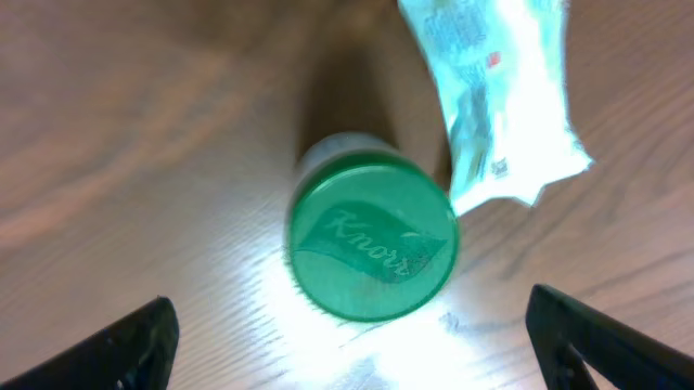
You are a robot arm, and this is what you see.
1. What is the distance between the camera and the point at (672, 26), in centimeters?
around 20.1 cm
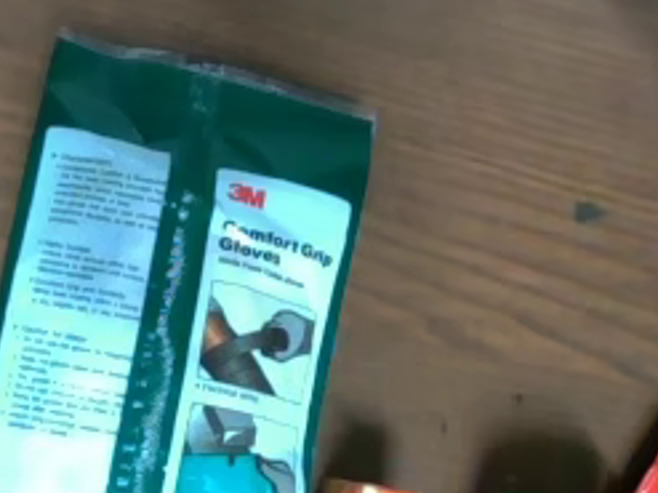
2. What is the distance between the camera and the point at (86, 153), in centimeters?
around 32.9 cm
